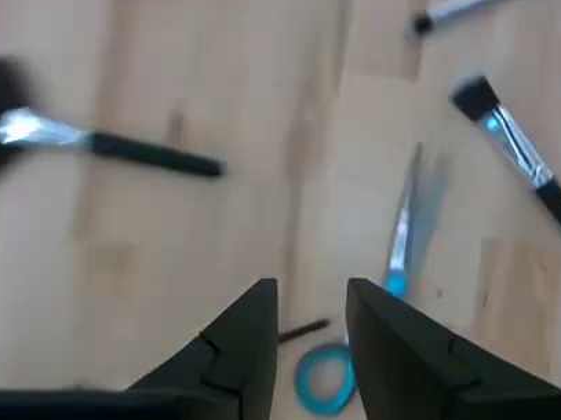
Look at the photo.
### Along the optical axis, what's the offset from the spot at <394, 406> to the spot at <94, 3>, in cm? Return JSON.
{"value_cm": 17.3}

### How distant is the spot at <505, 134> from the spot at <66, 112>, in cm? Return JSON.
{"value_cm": 23.7}

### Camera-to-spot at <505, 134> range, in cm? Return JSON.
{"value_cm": 23.8}

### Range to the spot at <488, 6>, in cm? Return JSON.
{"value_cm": 24.9}

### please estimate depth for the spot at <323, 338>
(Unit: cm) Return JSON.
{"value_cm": 23.4}

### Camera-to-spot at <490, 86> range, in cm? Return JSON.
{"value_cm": 23.3}

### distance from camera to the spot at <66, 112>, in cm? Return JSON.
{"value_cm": 24.4}

